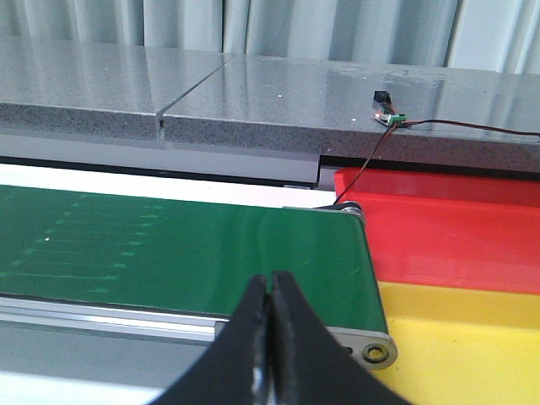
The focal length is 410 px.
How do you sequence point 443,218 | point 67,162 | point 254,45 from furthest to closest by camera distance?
point 254,45
point 67,162
point 443,218

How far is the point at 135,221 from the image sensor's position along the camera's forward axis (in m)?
0.361

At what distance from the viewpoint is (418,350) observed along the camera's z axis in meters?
0.336

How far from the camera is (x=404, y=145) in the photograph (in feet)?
1.810

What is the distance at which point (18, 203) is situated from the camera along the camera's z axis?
379 mm

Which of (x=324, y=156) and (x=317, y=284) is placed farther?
(x=324, y=156)

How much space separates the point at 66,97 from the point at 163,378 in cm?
47.8

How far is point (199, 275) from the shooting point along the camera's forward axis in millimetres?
300

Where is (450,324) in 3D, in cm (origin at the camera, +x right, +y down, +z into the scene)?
(15.9, 11.4, 36.3)

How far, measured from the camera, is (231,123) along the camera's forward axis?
56.4cm

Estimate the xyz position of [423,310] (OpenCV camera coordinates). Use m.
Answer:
(0.138, 0.103, 0.367)

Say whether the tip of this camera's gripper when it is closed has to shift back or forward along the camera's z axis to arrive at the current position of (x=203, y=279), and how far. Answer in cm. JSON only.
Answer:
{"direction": "forward", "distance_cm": 18.0}

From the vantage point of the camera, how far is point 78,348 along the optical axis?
1.069 feet

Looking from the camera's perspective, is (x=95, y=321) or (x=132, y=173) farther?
(x=132, y=173)

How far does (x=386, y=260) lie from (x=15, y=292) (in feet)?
1.113

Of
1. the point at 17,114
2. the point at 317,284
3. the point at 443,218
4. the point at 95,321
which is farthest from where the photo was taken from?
the point at 17,114

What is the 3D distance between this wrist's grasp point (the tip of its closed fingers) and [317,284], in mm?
187

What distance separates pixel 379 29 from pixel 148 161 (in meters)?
0.804

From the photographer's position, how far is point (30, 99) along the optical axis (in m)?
0.605

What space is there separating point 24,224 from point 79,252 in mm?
70

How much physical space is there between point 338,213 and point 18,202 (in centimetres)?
29.5

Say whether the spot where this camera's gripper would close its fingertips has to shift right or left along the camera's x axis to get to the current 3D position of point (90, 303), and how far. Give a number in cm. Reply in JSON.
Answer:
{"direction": "left", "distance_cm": 11.7}

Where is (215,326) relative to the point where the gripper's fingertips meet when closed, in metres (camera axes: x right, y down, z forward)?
(-0.036, 0.053, 0.149)

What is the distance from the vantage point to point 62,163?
0.630 meters

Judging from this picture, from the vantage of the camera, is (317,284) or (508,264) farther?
(508,264)

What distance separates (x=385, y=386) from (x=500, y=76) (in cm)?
110.5

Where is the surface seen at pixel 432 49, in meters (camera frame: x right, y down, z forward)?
(0.445, -0.386, 1.127)
